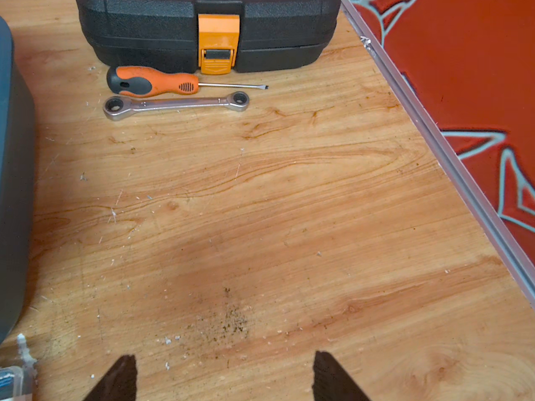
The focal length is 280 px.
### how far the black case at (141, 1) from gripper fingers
26.2 cm

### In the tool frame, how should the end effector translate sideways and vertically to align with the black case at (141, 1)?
left 7.3 cm; up 12.7 cm

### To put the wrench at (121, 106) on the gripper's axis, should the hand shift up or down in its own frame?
up

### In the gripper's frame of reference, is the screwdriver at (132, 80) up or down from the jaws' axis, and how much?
up 7.0 cm

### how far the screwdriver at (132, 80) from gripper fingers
24.6 cm

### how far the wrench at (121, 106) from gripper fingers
24.4 cm

